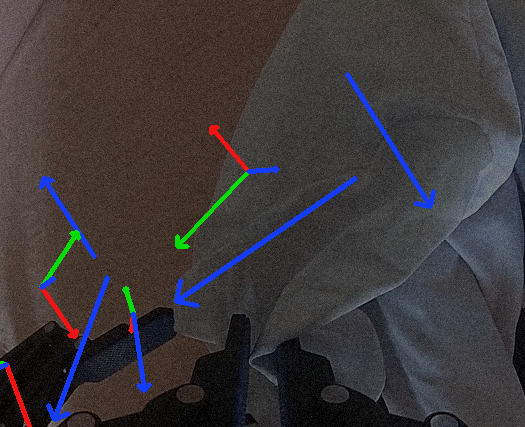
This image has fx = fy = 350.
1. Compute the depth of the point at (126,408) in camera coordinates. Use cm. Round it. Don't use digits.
Twenty-five centimetres
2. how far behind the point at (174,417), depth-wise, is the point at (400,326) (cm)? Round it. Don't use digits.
Six centimetres
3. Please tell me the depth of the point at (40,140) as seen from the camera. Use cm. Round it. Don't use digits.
Thirty-nine centimetres
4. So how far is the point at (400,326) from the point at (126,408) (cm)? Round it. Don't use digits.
Twenty-four centimetres
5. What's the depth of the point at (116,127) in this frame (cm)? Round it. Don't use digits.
Twenty-six centimetres
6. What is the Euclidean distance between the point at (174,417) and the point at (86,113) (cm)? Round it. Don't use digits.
Thirty-two centimetres
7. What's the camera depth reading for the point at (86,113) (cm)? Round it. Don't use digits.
Thirty centimetres
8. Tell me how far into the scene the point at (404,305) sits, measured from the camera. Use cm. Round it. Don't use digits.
Twelve centimetres
